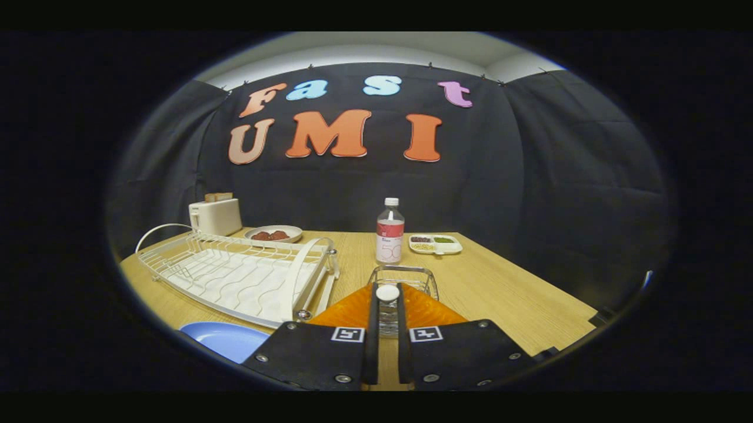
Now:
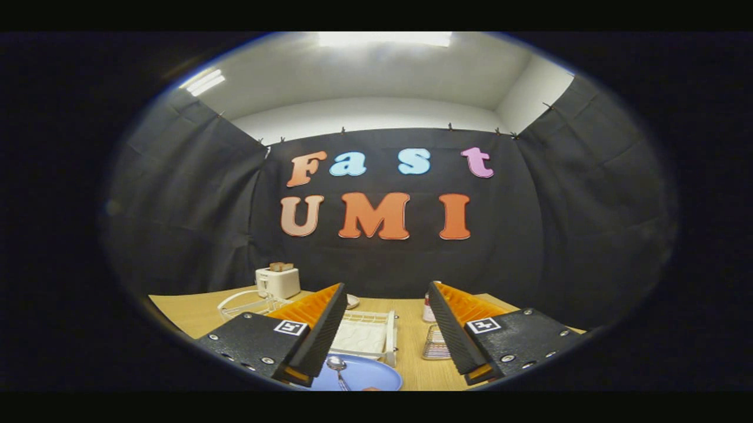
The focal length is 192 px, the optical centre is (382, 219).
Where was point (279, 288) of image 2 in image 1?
[211, 222]
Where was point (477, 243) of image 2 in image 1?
[448, 170]
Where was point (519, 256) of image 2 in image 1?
[495, 188]
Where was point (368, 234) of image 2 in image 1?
[319, 152]
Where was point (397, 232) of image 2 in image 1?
[353, 149]
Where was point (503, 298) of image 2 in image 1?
[477, 239]
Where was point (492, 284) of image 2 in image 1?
[465, 220]
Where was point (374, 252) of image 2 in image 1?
[327, 173]
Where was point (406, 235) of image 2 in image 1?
[363, 152]
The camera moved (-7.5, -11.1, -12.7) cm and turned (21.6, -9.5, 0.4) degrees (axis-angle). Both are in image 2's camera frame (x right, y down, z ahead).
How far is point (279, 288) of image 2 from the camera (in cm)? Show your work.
Match in image 1: (211, 222)
Lens distortion: too large to triangulate
Depth by eye ~ 61.6 cm
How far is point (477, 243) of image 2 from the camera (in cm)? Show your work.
Match in image 1: (448, 170)
Lens distortion: too large to triangulate
Depth by eye ~ 84.1 cm
